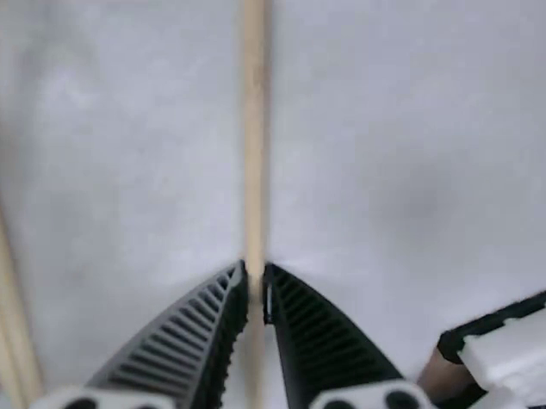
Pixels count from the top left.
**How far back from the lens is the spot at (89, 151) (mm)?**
Its depth is about 101 mm.

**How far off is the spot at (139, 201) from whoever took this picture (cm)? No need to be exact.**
Estimated at 11 cm.

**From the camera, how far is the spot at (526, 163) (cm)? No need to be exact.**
13 cm.

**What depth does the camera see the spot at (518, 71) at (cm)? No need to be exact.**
The depth is 11 cm.

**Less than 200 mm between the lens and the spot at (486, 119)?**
yep

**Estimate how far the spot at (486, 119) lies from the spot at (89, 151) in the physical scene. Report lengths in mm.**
I'd say 111 mm.

